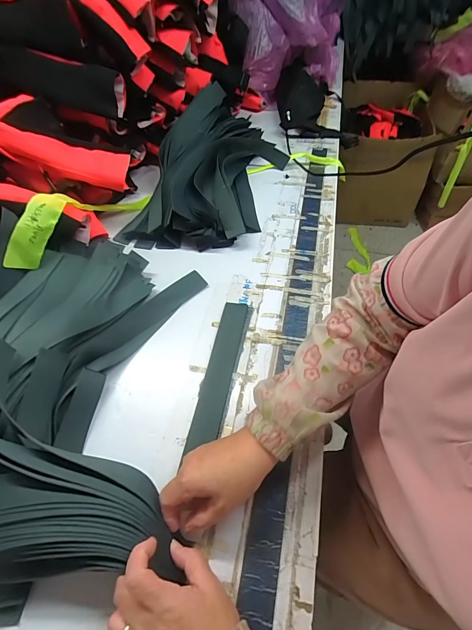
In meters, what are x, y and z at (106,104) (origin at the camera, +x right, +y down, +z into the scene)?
(-0.245, -0.400, 0.605)

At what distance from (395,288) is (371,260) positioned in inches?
52.25

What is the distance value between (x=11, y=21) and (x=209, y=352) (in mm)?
662

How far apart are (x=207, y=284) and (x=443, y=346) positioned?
1.317 feet

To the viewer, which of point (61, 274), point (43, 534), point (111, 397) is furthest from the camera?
point (61, 274)

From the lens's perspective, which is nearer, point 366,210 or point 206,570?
point 206,570

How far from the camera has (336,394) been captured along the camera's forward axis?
355mm

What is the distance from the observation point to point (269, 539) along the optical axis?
1.221 ft

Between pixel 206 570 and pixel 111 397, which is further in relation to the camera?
pixel 111 397

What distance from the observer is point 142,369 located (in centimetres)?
50.0

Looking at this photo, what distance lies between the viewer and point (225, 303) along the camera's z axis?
0.554m

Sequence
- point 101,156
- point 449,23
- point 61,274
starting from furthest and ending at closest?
point 449,23, point 101,156, point 61,274

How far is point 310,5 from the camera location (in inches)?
33.02

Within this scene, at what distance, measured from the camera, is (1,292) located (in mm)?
543

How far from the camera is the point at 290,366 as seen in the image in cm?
37.7

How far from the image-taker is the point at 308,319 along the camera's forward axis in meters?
0.529

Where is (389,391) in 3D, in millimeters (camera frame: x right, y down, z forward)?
(153, 75, 321)

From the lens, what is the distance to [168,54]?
2.170 ft

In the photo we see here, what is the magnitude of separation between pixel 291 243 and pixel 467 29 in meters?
1.547

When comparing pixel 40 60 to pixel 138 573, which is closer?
pixel 138 573

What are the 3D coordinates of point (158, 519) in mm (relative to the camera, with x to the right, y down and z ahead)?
(-80, 211, 350)

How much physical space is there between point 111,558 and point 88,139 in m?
0.715

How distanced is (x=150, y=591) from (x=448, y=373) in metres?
0.300
